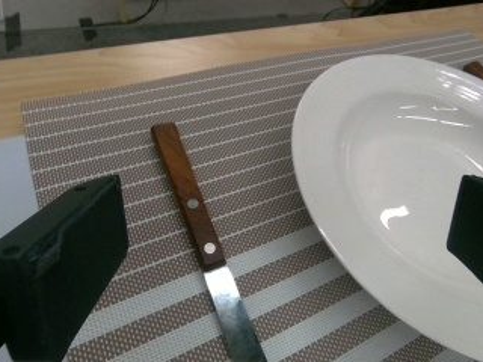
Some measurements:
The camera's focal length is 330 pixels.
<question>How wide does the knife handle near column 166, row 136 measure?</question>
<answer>Approx. 0.014 m.</answer>
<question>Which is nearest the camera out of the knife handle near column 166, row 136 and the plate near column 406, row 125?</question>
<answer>The knife handle.</answer>
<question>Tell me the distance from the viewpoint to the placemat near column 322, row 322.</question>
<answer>Approx. 0.172 m.</answer>
